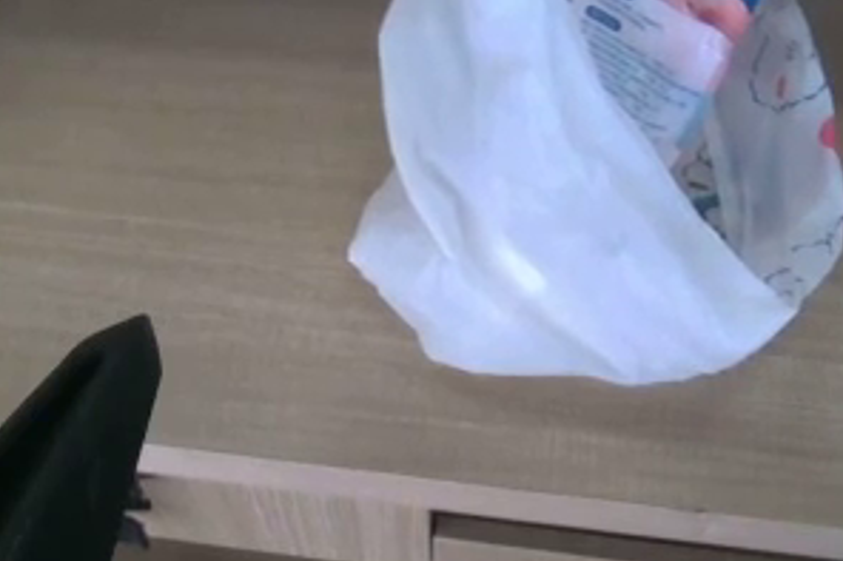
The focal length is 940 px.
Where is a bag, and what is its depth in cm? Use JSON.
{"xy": [542, 252], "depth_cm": 37.7}
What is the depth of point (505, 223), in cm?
38.1
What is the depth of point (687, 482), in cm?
39.3
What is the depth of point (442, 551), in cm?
49.7
